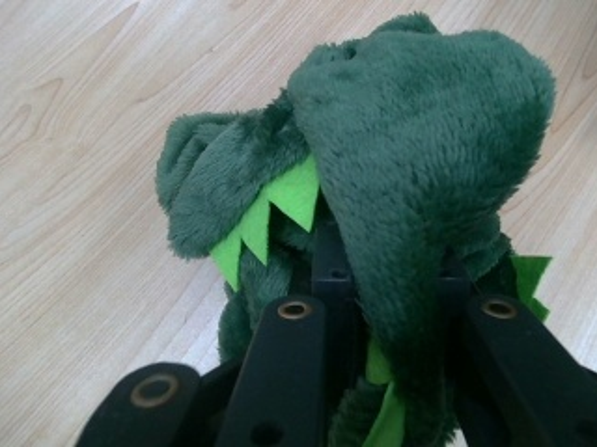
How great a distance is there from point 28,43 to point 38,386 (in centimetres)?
21.0

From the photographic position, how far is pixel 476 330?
0.065 metres

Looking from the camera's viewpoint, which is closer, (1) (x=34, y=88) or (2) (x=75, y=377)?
(2) (x=75, y=377)

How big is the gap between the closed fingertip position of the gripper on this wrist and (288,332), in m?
0.051

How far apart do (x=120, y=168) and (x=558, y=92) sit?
28.3 centimetres

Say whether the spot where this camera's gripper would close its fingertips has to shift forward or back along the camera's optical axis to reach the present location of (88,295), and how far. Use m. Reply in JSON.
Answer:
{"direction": "forward", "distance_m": 0.121}

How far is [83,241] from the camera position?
241mm

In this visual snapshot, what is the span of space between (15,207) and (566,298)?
0.324 meters

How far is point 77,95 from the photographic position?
0.263 metres

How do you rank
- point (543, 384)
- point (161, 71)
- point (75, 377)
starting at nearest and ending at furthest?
point (543, 384), point (75, 377), point (161, 71)

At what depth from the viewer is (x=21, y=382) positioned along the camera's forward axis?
22.4 centimetres

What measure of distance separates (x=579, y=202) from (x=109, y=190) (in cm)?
28.5

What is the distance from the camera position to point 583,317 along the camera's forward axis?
8.65 inches

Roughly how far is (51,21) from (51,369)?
0.716 feet

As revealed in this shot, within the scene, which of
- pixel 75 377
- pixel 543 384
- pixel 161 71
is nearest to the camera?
pixel 543 384

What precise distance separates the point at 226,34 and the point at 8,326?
0.215 metres

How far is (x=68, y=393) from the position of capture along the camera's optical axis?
221mm

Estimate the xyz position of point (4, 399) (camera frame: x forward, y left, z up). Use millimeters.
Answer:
(222, 152, -91)

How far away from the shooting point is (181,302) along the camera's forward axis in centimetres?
23.1

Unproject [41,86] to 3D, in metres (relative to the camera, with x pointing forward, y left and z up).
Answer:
(0.265, 0.159, 0.086)

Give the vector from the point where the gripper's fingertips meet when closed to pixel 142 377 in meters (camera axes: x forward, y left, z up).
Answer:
(-0.050, 0.042, -0.015)

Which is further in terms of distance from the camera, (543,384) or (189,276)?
(189,276)

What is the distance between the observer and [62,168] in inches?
9.92

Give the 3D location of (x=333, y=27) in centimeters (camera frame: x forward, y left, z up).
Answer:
(27.0, -2.4, 13.2)

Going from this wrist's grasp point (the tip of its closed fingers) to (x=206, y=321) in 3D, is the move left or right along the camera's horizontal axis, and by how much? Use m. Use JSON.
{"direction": "left", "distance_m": 0.069}

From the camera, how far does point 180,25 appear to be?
273 mm

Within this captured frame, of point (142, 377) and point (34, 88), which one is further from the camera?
point (34, 88)
